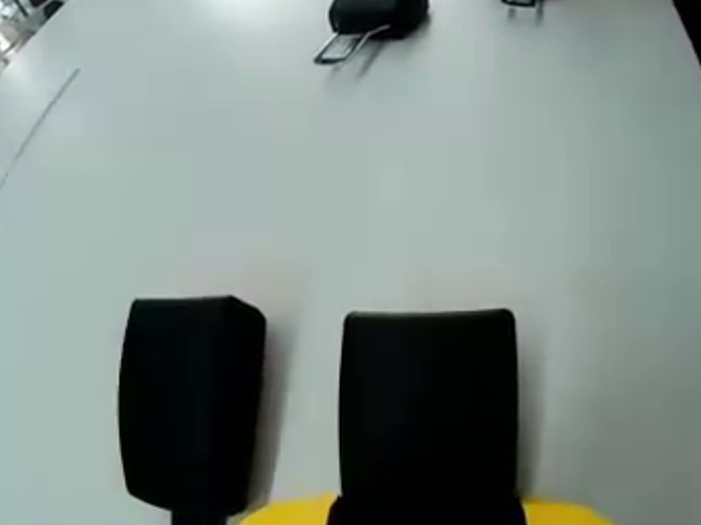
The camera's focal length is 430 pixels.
The surface at (306,106) from the surface at (495,166), distance? Use cm. Return JSON. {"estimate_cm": 11.7}
Estimate the depth separation of the surface at (310,93) relative to the surface at (495,166). Use cm. Return JSON. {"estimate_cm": 5.5}
Is the surface at (302,7) or the surface at (306,106) the nearer one? Return JSON. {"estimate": "surface at (306,106)"}
Camera-wise, the surface at (302,392) or the surface at (611,427), which is closer? Return JSON. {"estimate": "surface at (611,427)"}
How far does the camera sit from the surface at (596,445)? Use cm. Return JSON. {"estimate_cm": 12.5}
How far is it from the surface at (302,7) over to the surface at (310,93)? Use cm. Return JSON. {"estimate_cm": 12.5}
